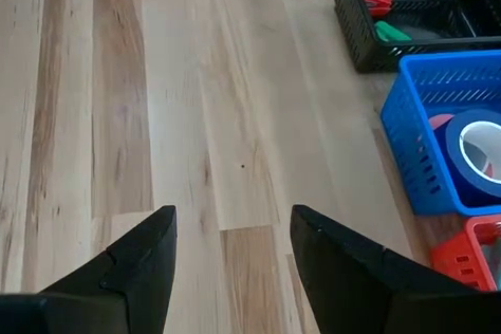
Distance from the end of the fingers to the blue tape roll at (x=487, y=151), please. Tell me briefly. Right now, the blue tape roll at (x=487, y=151) is 0.207 m from the gripper tips.
